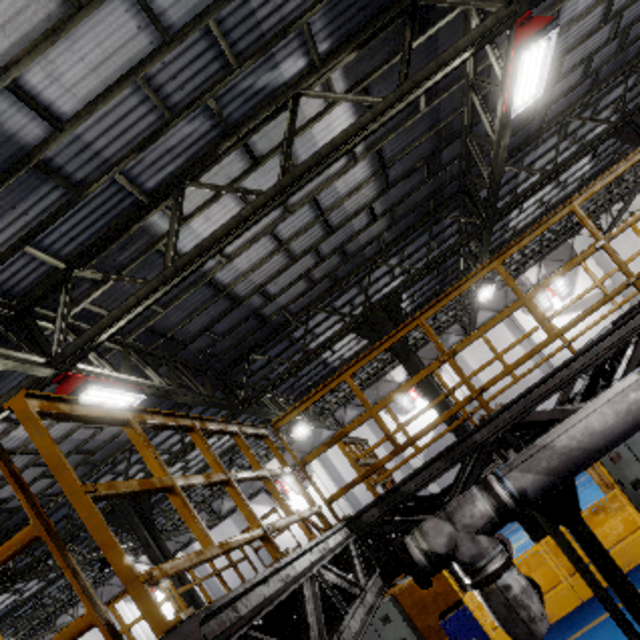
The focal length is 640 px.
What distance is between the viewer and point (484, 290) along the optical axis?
66.6 feet

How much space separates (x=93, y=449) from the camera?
51.0 ft

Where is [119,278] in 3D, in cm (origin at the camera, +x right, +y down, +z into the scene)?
(-262, -48, 889)

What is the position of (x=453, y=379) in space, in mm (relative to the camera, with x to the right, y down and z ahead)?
(6339, 2888, 29802)

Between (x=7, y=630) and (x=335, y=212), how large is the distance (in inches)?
986

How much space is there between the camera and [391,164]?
1250 centimetres

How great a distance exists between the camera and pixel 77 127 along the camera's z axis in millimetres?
7267

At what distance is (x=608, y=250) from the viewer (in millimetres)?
6685

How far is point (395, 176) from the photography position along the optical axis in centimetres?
1324

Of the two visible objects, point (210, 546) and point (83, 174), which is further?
point (83, 174)

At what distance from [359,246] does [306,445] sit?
57.7ft

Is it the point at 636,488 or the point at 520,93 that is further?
the point at 636,488

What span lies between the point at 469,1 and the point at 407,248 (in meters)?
9.08

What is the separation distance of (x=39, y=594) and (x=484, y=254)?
20.5 meters

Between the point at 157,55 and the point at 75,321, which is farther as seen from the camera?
the point at 75,321

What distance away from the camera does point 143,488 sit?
3.53 metres

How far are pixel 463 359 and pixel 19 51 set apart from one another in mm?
26027

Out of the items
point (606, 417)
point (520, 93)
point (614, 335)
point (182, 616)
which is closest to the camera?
point (182, 616)

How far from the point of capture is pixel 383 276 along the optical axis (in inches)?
708

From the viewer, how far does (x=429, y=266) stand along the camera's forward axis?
15.8m

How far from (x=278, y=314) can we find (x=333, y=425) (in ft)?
45.5

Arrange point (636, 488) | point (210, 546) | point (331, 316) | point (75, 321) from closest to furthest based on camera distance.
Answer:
point (210, 546) < point (75, 321) < point (636, 488) < point (331, 316)

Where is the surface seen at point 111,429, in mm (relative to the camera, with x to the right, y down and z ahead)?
(-4830, 2638, 15185)
